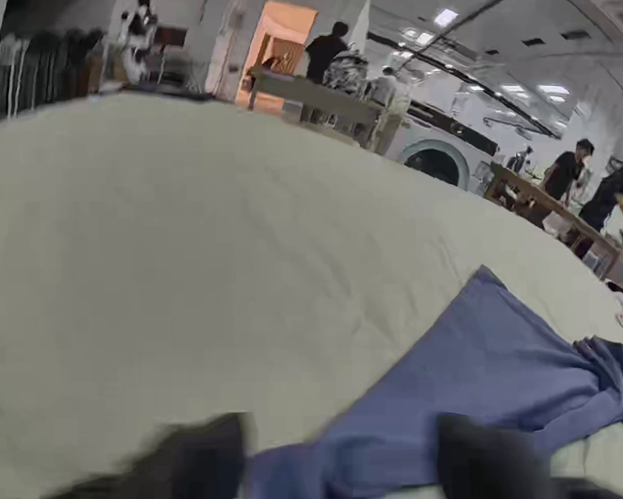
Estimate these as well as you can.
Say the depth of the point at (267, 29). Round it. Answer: 529 cm
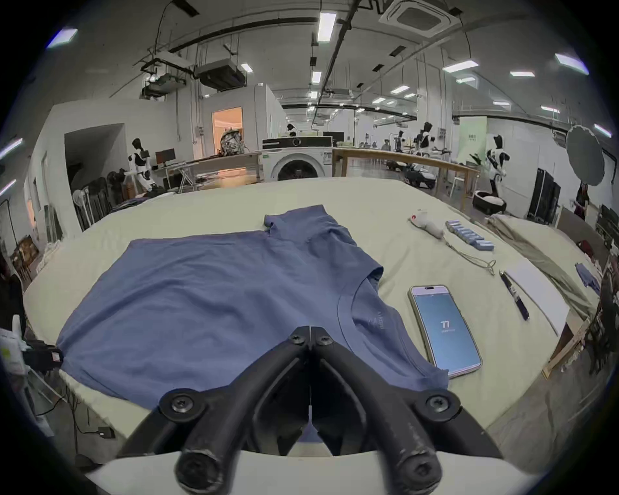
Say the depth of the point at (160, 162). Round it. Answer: 378 cm
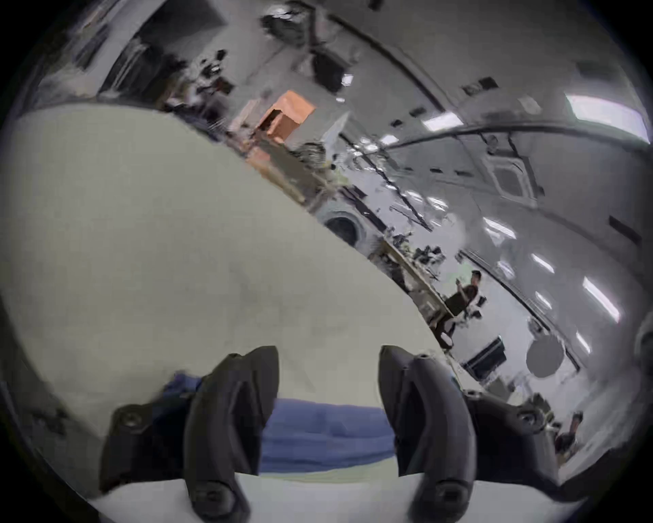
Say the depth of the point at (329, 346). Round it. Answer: 36 cm
